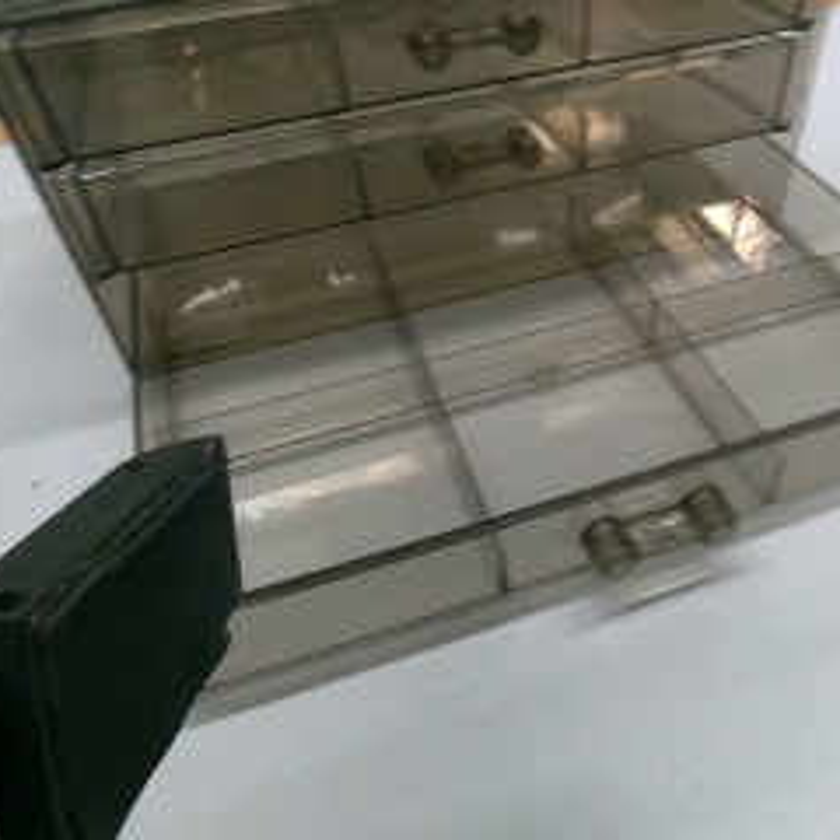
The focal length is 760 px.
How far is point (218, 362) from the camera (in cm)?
24.2
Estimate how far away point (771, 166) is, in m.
0.268
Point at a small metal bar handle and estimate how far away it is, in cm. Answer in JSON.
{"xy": [435, 43], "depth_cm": 19.8}
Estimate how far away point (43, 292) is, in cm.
27.6
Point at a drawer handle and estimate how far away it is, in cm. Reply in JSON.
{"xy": [621, 540], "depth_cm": 16.7}
